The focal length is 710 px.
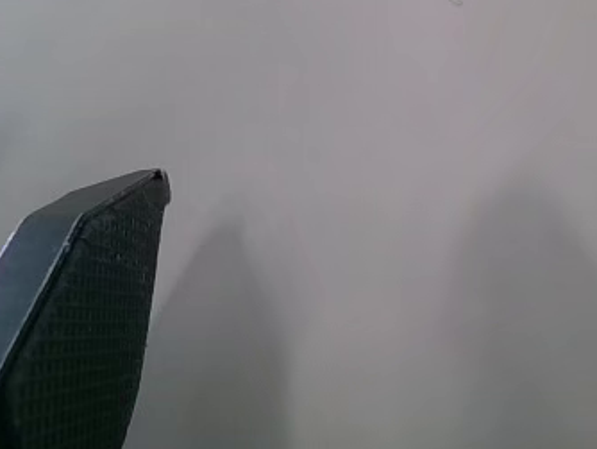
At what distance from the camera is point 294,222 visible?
0.127m

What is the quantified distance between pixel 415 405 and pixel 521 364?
0.018 m

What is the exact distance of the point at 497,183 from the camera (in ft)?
0.436

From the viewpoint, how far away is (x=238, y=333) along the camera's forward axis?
11.2 centimetres

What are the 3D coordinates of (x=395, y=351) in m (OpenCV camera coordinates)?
(0.015, 0.020, 0.111)

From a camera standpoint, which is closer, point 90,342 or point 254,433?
point 90,342

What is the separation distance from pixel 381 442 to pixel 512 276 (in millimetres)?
37

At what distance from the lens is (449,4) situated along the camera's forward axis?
0.552ft

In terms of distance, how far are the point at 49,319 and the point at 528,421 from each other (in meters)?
0.070

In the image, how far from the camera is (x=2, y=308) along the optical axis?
0.065 metres

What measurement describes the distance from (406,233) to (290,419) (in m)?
0.040

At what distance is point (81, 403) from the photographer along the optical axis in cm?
7.1

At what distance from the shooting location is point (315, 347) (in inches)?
4.38

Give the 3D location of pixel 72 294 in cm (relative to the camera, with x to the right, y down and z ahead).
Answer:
(-2.2, 0.7, 7.0)

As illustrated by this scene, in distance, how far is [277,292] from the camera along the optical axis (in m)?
0.118

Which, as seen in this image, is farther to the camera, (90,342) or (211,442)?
(211,442)

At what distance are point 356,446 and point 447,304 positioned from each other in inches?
1.11

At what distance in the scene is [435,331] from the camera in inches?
4.45

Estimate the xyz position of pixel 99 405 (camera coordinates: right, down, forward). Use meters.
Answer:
(-0.020, 0.018, 0.074)

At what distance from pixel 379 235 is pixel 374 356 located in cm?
2.4

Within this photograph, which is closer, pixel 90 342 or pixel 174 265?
pixel 90 342
